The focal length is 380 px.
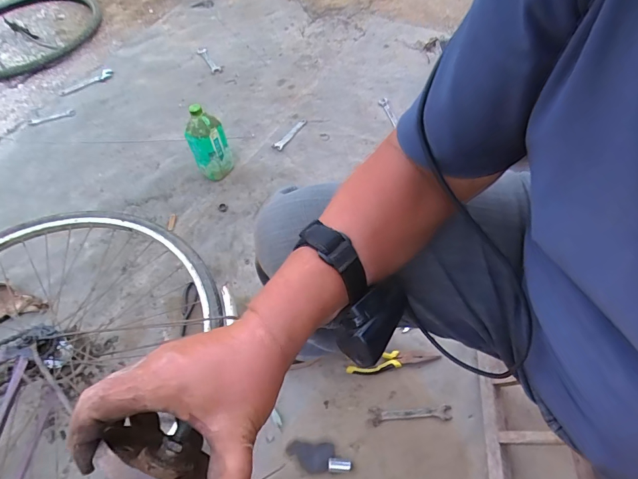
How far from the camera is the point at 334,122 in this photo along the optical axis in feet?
3.813

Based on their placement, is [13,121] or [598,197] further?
[13,121]

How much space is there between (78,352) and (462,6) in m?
1.488

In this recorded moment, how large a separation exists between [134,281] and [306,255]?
78.1 cm

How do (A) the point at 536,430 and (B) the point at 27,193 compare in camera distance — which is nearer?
(A) the point at 536,430

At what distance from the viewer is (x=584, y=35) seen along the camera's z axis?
6.98 inches

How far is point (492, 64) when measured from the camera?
8.74 inches

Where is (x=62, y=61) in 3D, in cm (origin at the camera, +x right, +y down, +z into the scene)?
(-106.5, -73.7, 157.4)

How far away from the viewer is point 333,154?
1103mm

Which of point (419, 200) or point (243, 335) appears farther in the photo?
point (419, 200)

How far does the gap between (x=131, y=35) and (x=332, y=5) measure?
0.867m

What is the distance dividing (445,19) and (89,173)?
4.050 feet

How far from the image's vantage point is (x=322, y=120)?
1164 mm

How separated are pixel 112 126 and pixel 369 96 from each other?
33.74 inches

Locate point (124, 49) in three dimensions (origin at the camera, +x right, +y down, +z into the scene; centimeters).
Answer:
(-79.2, -77.0, 153.9)

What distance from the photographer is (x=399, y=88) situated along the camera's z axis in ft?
3.823

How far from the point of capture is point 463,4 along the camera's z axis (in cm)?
129.5

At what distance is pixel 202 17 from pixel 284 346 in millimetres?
1676

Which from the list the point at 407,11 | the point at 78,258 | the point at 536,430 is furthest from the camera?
the point at 407,11

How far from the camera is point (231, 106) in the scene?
1.250m

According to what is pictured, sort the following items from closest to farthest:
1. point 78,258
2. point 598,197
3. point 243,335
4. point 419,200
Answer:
point 598,197 < point 243,335 < point 419,200 < point 78,258

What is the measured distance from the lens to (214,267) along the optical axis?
96.8 cm

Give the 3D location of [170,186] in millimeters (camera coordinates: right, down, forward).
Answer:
(-435, -154, 1113)
